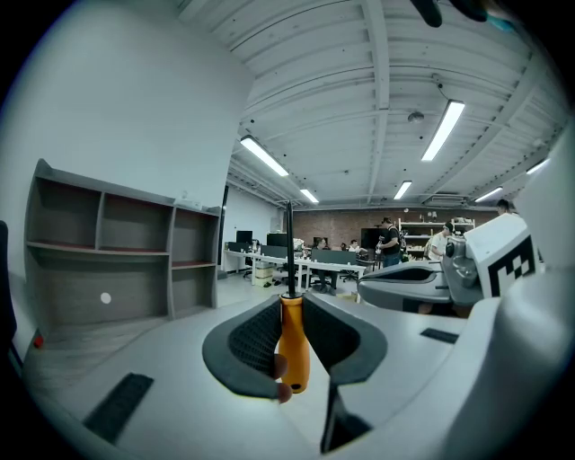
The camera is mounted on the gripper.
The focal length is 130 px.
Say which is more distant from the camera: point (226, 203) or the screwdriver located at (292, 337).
point (226, 203)
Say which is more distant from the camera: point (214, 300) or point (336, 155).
point (336, 155)
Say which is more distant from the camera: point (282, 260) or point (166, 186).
point (282, 260)
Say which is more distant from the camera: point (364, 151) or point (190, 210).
point (364, 151)
